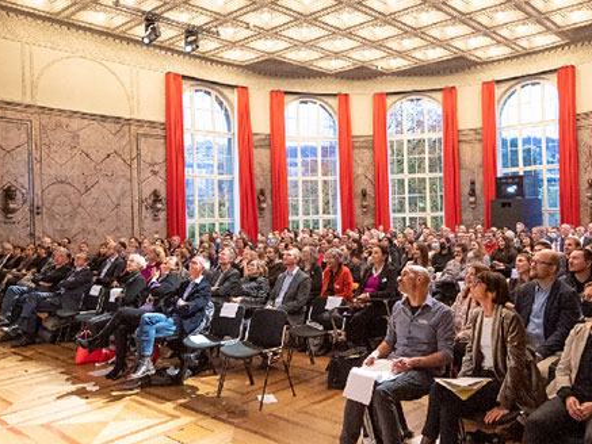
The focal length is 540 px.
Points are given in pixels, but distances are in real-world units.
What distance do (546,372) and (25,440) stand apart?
384cm

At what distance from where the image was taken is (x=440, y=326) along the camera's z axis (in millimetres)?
3532

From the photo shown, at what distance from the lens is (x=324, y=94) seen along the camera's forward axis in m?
17.2

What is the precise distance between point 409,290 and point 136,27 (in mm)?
11406

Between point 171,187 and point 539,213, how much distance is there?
9.64 metres

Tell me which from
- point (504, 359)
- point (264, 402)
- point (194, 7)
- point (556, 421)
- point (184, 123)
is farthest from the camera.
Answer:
point (184, 123)

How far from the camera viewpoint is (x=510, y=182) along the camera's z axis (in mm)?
14320

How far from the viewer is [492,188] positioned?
1542cm

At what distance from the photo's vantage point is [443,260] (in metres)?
9.54

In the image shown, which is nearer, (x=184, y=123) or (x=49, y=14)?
(x=49, y=14)

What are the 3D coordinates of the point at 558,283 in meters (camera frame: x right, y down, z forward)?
(1.94, 0.45, 3.91)

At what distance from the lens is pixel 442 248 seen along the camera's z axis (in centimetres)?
1011

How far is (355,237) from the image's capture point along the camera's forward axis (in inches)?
482

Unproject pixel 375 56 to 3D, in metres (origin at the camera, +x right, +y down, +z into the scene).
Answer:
(2.25, -4.62, 14.91)

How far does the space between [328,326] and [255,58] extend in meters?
10.5

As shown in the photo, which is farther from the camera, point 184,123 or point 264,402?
point 184,123

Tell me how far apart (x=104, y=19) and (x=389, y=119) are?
8.98 metres

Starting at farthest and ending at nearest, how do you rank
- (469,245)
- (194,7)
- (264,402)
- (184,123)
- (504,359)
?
(184,123)
(194,7)
(469,245)
(264,402)
(504,359)

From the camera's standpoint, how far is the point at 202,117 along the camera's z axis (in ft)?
51.6

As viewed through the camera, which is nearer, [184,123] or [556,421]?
[556,421]

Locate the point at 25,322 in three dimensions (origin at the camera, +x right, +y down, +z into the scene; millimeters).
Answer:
(-3669, 1372, 7504)

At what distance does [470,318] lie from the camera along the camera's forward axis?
138 inches

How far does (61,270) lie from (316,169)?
10382 mm
